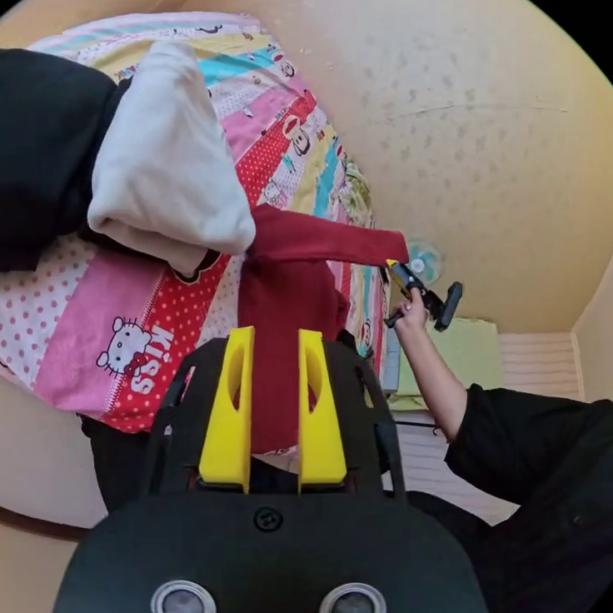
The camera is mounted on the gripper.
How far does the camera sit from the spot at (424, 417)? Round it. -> 215cm.
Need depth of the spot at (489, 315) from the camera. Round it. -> 212cm.
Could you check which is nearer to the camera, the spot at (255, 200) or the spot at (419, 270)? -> The spot at (255, 200).
